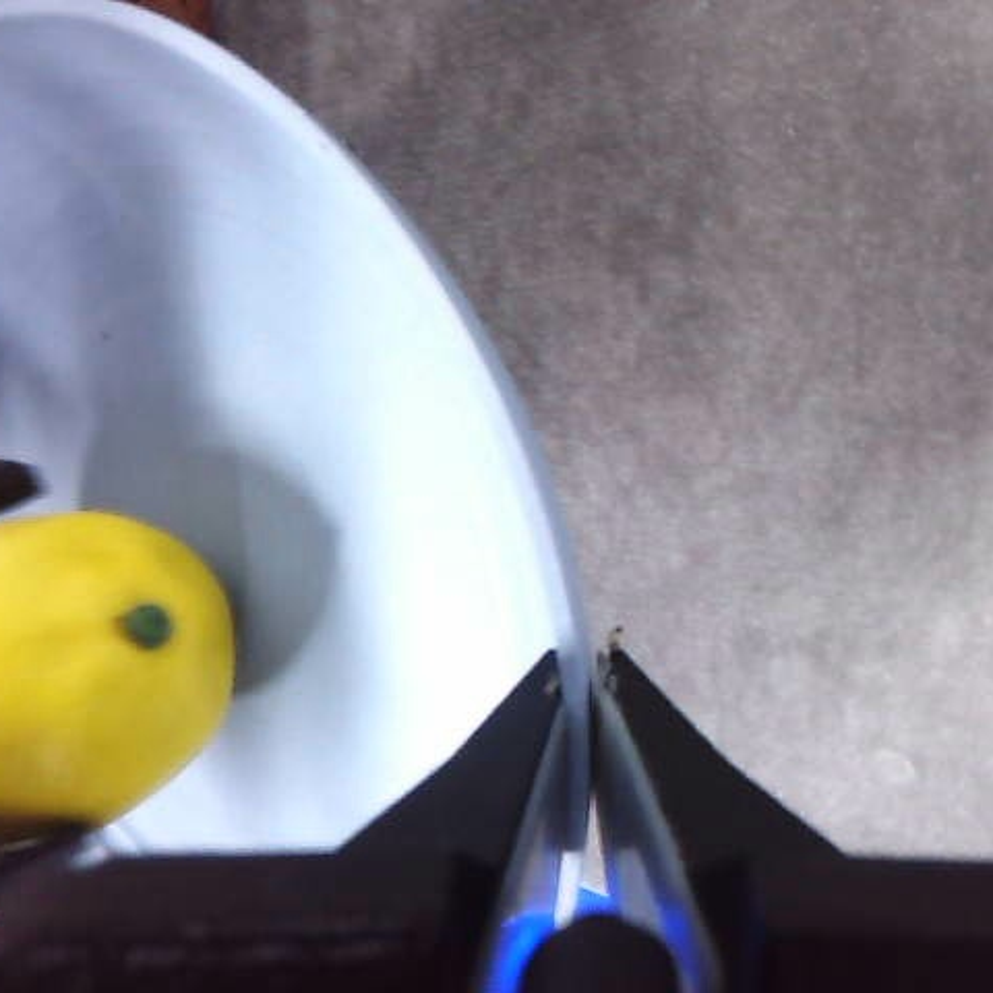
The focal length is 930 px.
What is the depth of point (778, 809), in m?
0.088
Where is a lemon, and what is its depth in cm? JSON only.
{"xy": [50, 663], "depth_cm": 16.4}
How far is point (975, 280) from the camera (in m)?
0.191
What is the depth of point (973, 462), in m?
0.196
